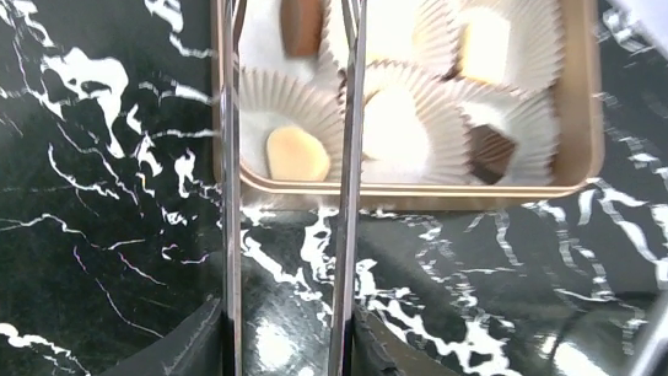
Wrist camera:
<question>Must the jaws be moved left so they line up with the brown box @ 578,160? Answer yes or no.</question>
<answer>No.</answer>
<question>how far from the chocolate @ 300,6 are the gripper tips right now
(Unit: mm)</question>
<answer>About 173 mm.</answer>
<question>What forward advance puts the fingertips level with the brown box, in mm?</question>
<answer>About 114 mm.</answer>
